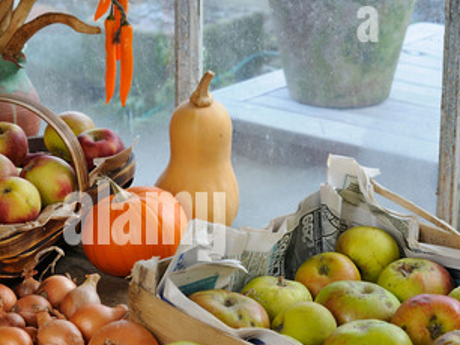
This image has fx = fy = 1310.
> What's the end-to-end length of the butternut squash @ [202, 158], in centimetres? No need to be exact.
around 21cm
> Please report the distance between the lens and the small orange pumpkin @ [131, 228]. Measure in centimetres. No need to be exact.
around 173cm
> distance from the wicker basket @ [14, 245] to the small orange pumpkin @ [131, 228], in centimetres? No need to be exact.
around 16cm
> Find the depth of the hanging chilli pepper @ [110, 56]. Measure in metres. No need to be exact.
around 1.90m
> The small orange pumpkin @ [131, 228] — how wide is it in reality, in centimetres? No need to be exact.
around 14cm
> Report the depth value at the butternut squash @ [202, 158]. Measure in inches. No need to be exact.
around 73in
